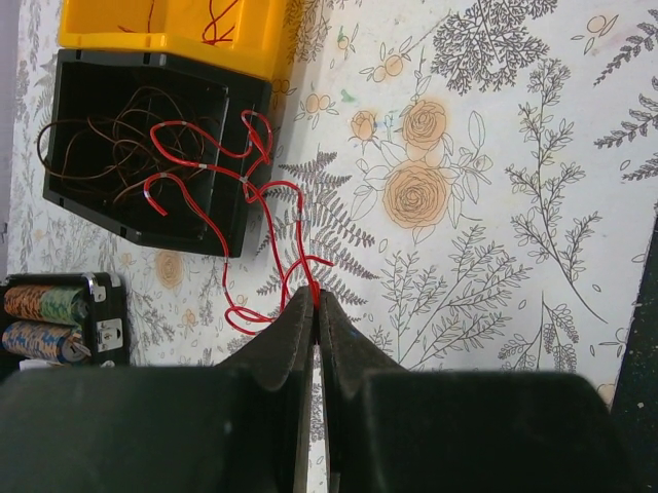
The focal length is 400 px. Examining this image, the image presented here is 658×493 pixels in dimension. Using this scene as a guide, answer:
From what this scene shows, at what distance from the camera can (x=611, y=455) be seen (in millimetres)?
30

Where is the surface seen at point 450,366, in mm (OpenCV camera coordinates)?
(73, 65, 226)

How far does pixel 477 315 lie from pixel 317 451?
151mm

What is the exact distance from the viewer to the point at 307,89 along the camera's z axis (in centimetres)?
27.7

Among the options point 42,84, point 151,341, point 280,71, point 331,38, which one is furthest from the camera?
point 42,84

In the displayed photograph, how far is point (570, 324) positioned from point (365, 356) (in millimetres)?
159

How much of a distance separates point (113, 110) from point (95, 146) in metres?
0.034

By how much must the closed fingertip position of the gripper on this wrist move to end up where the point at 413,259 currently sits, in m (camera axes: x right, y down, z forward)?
(0.056, -0.013, 0.089)

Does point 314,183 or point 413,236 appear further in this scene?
point 314,183

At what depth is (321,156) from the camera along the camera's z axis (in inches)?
10.74

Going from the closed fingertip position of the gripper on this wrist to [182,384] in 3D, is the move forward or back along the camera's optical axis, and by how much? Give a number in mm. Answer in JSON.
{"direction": "back", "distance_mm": 116}

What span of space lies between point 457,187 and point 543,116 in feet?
0.176

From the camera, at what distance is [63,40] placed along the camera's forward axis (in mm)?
304

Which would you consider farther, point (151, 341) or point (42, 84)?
point (42, 84)

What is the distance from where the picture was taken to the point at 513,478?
0.029 meters

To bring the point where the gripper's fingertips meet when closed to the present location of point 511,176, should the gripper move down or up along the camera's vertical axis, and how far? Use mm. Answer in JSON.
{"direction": "up", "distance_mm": 56}

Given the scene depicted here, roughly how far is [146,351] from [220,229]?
0.192 metres

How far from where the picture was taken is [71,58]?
0.299 meters

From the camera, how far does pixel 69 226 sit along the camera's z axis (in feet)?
1.537

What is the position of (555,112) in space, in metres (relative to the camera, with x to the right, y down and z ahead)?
(0.116, -0.068, 0.197)

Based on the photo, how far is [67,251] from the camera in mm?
473

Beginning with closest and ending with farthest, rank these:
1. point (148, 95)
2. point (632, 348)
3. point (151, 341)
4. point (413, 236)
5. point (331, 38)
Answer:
point (632, 348), point (413, 236), point (331, 38), point (148, 95), point (151, 341)

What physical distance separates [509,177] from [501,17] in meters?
0.084

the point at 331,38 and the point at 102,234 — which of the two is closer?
the point at 331,38

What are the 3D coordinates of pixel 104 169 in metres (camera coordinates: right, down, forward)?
(-0.182, -0.067, 0.335)

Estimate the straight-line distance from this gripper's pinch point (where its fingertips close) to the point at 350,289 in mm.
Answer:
116

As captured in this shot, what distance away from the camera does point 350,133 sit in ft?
0.854
